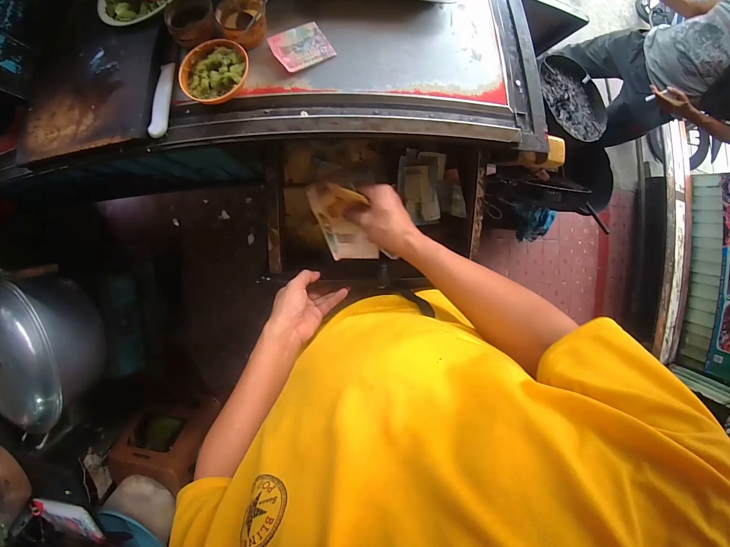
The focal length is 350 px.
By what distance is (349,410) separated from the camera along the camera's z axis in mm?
263

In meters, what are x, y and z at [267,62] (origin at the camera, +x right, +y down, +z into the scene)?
(-0.131, -0.289, 0.396)

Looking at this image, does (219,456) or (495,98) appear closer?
(219,456)

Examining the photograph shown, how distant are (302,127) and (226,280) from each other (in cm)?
94.3

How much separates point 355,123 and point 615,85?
2.064 meters

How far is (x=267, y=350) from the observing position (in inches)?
17.38

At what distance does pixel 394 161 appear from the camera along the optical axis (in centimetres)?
57.9

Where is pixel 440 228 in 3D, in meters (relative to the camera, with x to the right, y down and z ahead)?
(0.142, -0.084, 0.643)

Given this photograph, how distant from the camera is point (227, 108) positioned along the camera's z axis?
0.395 meters

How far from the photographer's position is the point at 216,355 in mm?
1183

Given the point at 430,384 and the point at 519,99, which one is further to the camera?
the point at 519,99

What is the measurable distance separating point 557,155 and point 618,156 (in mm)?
1497

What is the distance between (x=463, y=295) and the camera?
412mm

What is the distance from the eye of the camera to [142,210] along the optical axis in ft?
3.713

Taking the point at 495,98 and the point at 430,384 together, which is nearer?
the point at 430,384

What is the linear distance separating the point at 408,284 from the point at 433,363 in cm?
29.6

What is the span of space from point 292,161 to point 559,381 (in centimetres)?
51.5

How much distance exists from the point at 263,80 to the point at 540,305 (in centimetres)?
44.9

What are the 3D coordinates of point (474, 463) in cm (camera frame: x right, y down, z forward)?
(7.0, 11.9, 18.5)

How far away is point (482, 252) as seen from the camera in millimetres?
1395

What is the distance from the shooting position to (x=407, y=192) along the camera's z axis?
23.34 inches

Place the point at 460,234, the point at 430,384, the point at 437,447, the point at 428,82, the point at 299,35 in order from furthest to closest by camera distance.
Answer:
the point at 460,234, the point at 428,82, the point at 299,35, the point at 430,384, the point at 437,447

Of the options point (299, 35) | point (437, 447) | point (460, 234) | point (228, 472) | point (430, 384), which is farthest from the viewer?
point (460, 234)
